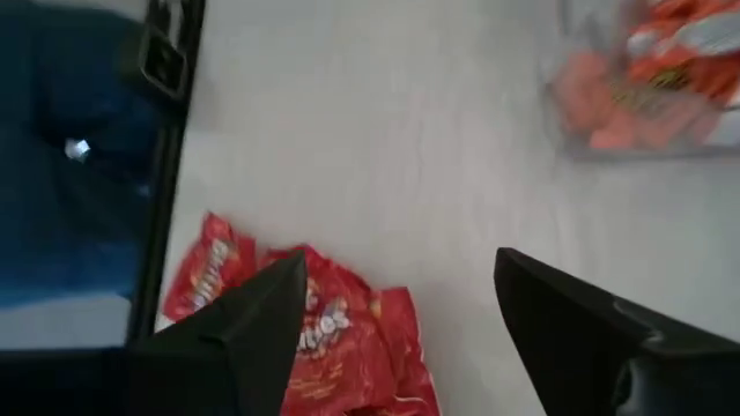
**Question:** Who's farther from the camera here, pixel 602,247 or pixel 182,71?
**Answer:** Pixel 182,71.

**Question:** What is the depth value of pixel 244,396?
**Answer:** Around 2.5 inches.

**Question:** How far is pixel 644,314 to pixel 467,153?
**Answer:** Around 8.8 inches.

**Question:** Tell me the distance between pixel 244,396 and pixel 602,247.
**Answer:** Around 10.1 inches.

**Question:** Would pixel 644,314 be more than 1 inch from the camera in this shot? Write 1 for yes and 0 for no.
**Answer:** 1

